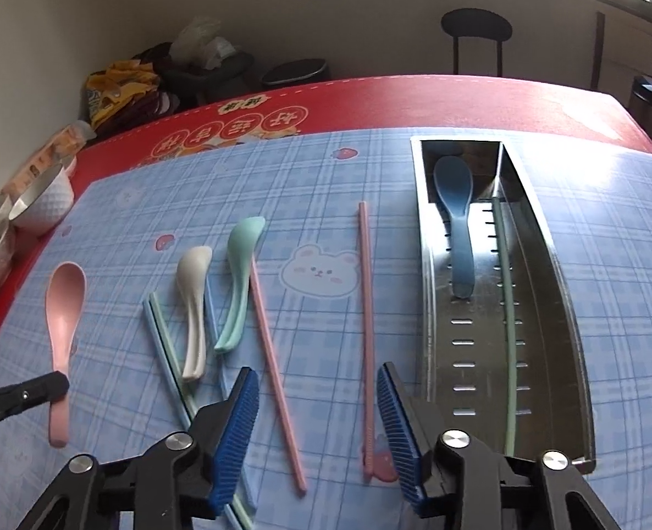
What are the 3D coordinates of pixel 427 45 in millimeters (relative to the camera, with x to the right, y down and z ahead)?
(368, -802, 1005)

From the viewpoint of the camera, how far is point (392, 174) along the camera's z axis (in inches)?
13.19

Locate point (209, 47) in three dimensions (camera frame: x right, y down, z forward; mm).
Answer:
(-380, -744, 924)

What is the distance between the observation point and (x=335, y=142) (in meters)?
0.40

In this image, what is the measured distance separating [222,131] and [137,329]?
0.35 meters

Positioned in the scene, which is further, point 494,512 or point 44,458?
point 44,458

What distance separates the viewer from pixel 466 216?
0.25 metres

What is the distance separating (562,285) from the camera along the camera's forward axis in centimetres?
17.4

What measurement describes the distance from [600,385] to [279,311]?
9.54 inches

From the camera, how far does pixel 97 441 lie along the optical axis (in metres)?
0.20

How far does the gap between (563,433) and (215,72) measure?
3.973ft

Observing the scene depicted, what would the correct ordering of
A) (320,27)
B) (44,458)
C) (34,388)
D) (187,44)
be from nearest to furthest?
(34,388), (44,458), (187,44), (320,27)

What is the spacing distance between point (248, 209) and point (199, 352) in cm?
16.6

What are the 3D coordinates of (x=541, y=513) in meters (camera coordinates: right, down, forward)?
(0.048, 0.053, 0.048)

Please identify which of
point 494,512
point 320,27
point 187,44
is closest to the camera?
point 494,512

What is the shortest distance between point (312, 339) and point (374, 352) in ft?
0.15

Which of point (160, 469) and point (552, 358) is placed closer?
point (160, 469)

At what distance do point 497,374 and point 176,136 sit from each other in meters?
0.60

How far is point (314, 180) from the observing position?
35.3 cm

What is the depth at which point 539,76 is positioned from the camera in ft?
3.19

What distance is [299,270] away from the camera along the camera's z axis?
27.6 centimetres

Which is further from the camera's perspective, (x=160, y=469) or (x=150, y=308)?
(x=150, y=308)

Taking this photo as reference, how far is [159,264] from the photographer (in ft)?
1.06
